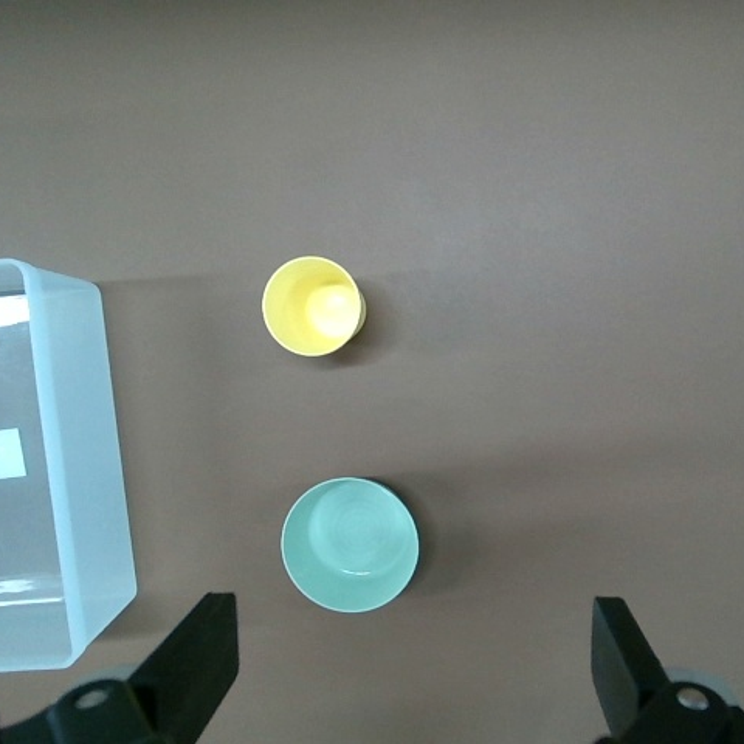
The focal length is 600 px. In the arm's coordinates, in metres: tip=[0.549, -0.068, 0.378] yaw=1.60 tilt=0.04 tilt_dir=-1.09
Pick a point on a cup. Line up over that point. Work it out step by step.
Cup: pixel (312, 301)
Spot straight below the gripper: (460, 401)
Error right in the image ~ -0.125 m
Error up in the image ~ 0.094 m
Image right, in the arm's axes = (cos(yaw), sin(yaw)) = (cos(1.60), sin(1.60)) = (-0.029, 1.000)
Image up, in the arm's axes = (-sin(yaw), cos(yaw)) = (-1.000, -0.029)
Move = error right * image right + error up * image up = -0.125 * (-0.029, 1.000) + 0.094 * (-1.000, -0.029) = (-0.090, -0.128) m
New position = tip + move = (0.549, -0.068) + (-0.090, -0.128) = (0.459, -0.196) m
Length of the move = sqrt((-0.090)**2 + (-0.128)**2) = 0.156 m
Lined up already (within 0.02 m)? 0.156 >= 0.02, so no
